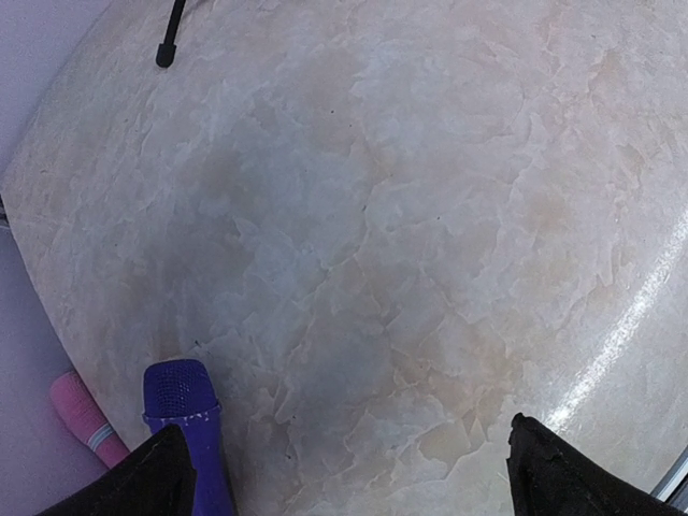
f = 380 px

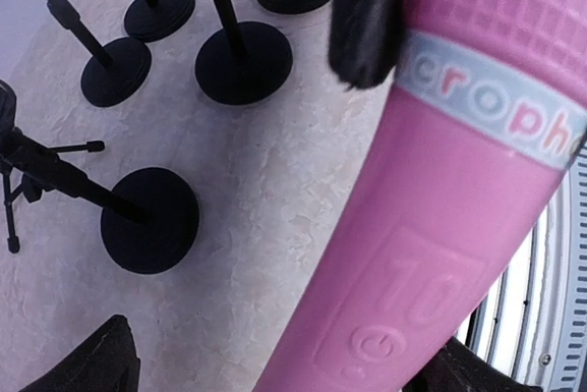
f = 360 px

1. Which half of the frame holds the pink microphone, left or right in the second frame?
right
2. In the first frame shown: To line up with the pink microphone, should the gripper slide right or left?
left
